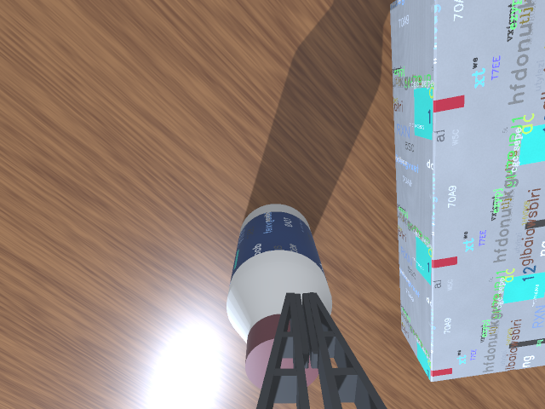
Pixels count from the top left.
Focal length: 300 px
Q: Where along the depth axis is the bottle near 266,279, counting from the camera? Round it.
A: 14 centimetres or so.
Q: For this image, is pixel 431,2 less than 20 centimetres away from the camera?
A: yes
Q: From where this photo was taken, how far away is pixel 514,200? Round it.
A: Looks like 16 centimetres.
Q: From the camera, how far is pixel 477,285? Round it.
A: The depth is 18 centimetres.
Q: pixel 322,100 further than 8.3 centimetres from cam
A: yes
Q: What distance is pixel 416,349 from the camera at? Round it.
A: About 23 centimetres from the camera.
